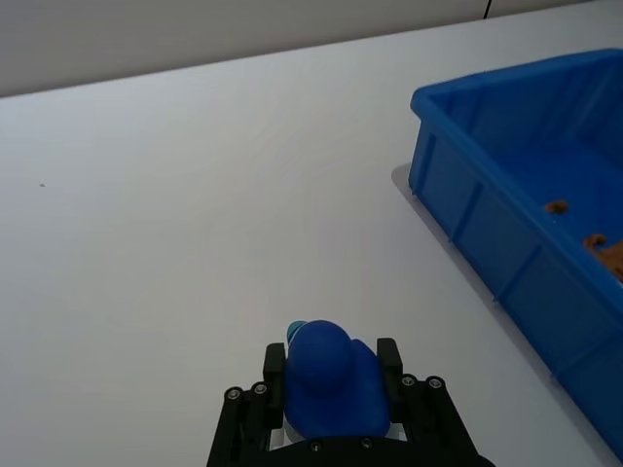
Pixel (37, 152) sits 272 millimetres from the camera.
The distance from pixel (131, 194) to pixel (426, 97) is 195 millimetres.
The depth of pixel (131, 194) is 254 millimetres.
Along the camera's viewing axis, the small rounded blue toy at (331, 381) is 146 millimetres out.
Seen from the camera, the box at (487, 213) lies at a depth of 201 millimetres.
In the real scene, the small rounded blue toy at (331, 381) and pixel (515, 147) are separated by 237 millimetres, point to point.
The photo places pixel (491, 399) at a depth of 185 millimetres.
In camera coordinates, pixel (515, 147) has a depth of 289 millimetres.
